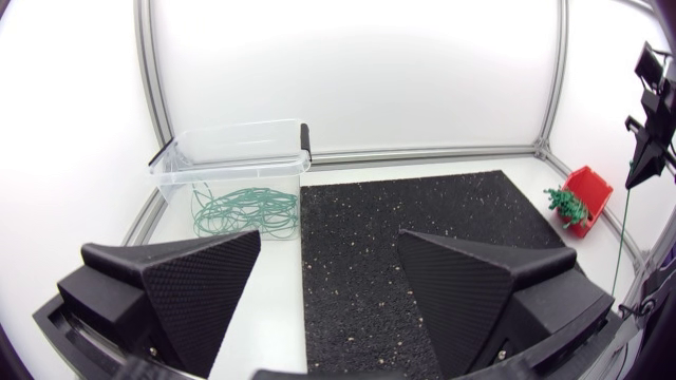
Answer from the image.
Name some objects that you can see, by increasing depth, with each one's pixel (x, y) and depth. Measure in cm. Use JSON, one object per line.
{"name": "black speckled rubber mat", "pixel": [361, 314], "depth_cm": 29.6}
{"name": "clear plastic container", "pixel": [244, 176], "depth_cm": 32.3}
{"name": "green string", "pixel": [273, 212], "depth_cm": 38.7}

